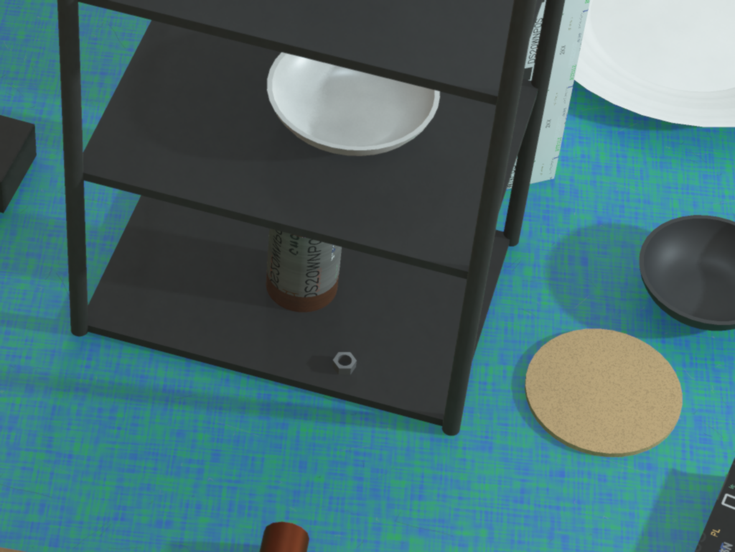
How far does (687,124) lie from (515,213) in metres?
0.163

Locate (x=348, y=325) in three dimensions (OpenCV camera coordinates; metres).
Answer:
(-0.012, 0.031, 1.383)

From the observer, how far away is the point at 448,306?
1399mm

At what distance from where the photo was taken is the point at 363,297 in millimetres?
1399

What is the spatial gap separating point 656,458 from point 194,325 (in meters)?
0.300

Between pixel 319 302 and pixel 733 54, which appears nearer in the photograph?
pixel 319 302

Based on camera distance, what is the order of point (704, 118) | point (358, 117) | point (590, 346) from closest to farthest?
point (358, 117), point (590, 346), point (704, 118)

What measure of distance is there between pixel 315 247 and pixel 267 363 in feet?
0.261

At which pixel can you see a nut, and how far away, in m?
(346, 359), 1.361 m

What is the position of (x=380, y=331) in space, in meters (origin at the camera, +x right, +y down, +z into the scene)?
(0.008, 0.035, 1.381)

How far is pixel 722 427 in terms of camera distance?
136.0 centimetres

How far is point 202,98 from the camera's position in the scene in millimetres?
1310

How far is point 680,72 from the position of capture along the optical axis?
1.564 meters

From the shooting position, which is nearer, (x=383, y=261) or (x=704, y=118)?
(x=383, y=261)

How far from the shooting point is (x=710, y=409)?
1369 millimetres

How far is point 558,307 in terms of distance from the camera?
1.415 meters

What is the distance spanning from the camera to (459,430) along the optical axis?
4.393ft

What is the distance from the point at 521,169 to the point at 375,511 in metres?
0.246
